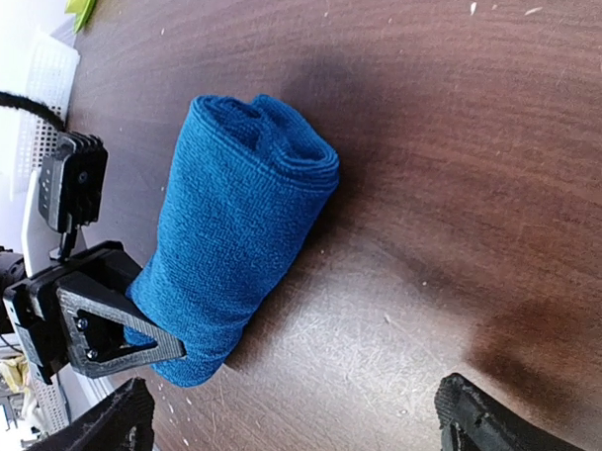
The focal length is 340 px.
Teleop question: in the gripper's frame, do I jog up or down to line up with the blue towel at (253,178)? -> up
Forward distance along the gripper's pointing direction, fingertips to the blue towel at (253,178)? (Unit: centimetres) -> 3.9
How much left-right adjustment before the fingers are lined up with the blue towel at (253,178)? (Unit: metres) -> 0.014 to the left
